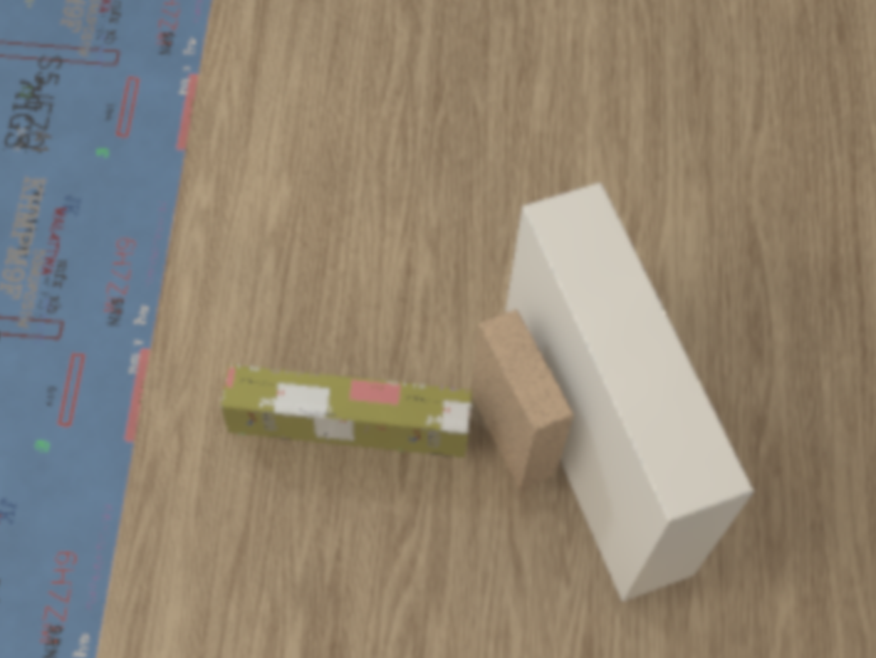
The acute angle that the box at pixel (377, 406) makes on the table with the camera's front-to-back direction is 87 degrees.
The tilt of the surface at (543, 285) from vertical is 0 degrees.
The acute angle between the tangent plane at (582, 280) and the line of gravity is 90 degrees.
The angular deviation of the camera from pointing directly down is 27 degrees.
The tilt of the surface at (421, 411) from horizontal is 0 degrees.
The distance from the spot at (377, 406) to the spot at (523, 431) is 8 cm.
